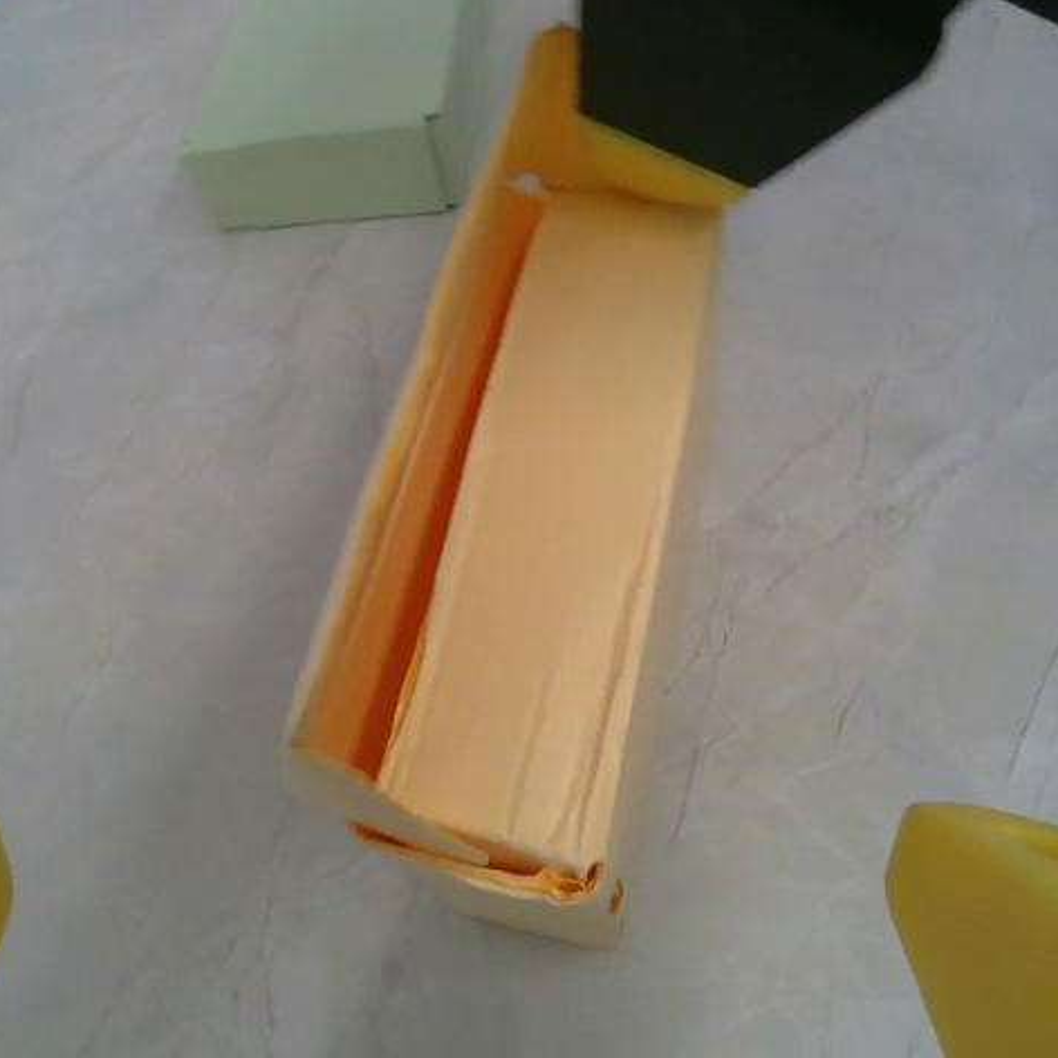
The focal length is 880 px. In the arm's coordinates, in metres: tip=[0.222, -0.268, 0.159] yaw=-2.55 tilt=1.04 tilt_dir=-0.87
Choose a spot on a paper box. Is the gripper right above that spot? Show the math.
Paper box: at (518, 586)
Spot straight below the gripper: (553, 985)
Offset right in the image ≈ 0.006 m (as if seen from straight overhead; perspective puts the point's pixel left of the landing spot)
Offset up in the image ≈ 0.052 m
Image right, in the arm's axes = (cos(yaw), sin(yaw)) = (cos(-2.55), sin(-2.55)) = (-0.830, -0.558)
Image up, in the arm's axes = (-sin(yaw), cos(yaw)) = (0.558, -0.830)
Move = offset right × image right + offset up × image up = 0.006 × (-0.830, -0.558) + 0.052 × (0.558, -0.830) = (0.024, -0.047) m
New position = tip + move = (0.222, -0.268) + (0.024, -0.047) = (0.246, -0.315) m
Distance to move = √(0.024² + (-0.047)²) = 0.053 m
Lined up (within 0.02 m)? 0.053 ≥ 0.02, so no
